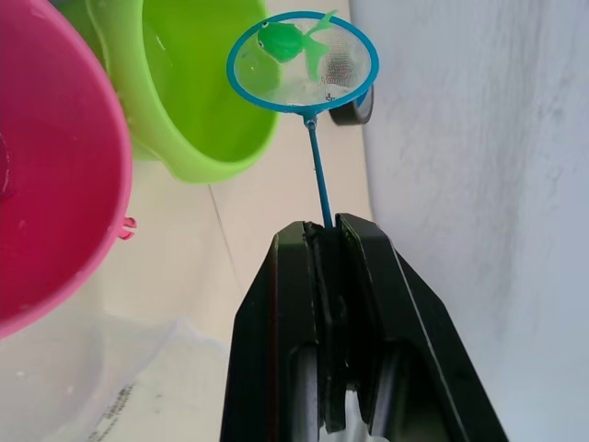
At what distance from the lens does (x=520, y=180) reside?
0.604 m

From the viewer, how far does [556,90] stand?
0.519 metres

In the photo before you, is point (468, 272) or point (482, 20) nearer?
point (482, 20)

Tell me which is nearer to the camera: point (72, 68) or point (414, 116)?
point (72, 68)

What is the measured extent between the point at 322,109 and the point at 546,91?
524 millimetres

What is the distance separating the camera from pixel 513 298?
712 millimetres

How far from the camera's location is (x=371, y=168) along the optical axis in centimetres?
73.1

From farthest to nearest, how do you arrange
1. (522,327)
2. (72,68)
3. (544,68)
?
1. (522,327)
2. (544,68)
3. (72,68)

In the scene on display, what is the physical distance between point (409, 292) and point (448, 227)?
2.338 feet

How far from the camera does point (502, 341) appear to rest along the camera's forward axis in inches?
30.10

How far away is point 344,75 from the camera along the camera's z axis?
176 millimetres

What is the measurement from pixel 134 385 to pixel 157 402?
0.086 ft

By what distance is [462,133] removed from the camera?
0.617 m

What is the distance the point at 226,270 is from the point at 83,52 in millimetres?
236

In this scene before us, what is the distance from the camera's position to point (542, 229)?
0.623m

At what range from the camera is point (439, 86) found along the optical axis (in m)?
0.597

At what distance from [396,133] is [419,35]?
0.550ft

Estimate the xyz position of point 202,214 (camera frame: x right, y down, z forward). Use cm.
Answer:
(-7.7, -0.3, 30.0)

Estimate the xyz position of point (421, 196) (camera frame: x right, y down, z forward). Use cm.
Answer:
(25.1, -4.3, 71.3)

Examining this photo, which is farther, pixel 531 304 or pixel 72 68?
pixel 531 304

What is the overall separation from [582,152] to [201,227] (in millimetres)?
576

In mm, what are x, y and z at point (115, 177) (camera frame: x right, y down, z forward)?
(-68, -15, 136)

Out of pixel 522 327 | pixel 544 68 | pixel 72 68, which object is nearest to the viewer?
pixel 72 68
